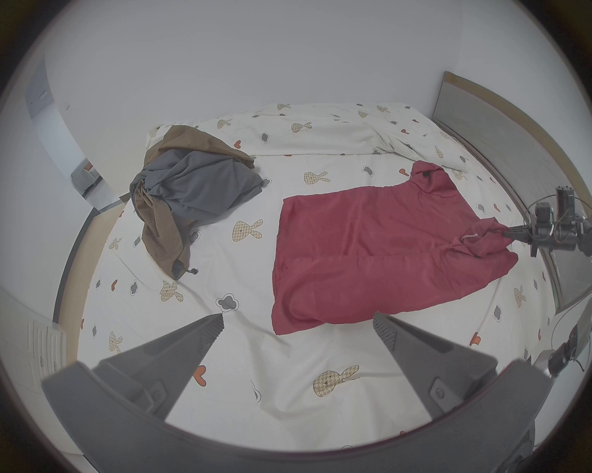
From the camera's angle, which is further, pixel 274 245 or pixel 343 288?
pixel 274 245

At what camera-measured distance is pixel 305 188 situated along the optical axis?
0.456m

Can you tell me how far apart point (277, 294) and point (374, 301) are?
0.170 metres

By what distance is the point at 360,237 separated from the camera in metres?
0.334

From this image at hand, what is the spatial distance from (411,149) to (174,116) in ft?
4.299

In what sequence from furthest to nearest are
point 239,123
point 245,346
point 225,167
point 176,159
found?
1. point 239,123
2. point 225,167
3. point 176,159
4. point 245,346

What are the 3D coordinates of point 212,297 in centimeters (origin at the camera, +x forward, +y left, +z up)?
(30.3, 17.5, -12.7)

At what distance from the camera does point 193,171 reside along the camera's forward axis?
31.8 centimetres

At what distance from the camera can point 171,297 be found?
1.009ft

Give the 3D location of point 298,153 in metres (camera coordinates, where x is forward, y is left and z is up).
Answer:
(0.569, -0.008, 0.321)

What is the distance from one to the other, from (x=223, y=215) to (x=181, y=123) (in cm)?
80.3

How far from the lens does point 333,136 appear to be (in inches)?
21.01

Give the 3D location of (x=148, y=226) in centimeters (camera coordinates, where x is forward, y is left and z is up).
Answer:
(35.4, 42.0, 3.0)

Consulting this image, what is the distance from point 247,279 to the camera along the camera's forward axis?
1.062ft

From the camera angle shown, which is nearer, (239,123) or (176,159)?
(176,159)

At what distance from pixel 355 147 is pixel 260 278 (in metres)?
0.562

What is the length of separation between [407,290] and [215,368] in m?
0.390

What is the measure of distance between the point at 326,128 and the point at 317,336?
652mm

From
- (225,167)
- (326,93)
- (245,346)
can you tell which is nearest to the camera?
(245,346)

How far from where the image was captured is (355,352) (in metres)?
0.219

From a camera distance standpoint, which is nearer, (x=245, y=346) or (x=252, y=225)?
(x=245, y=346)

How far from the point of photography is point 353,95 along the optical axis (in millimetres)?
743

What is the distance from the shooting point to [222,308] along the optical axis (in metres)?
0.281
